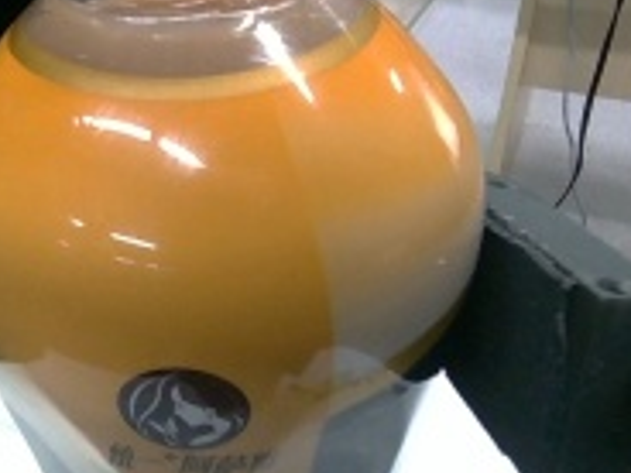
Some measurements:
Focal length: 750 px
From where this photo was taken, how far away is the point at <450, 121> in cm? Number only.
7.8
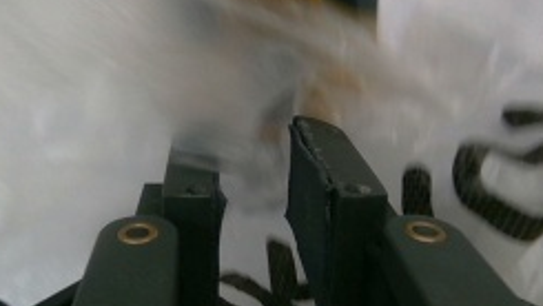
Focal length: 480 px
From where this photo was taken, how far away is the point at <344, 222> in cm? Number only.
7.8
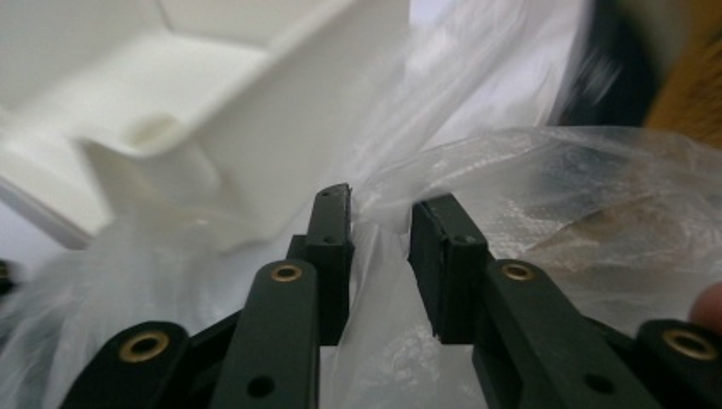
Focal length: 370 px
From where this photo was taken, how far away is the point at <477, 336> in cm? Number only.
7.8
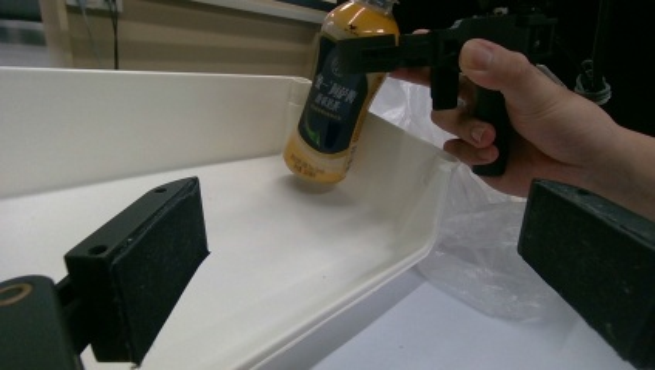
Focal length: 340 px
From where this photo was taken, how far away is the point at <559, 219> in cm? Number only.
8.0
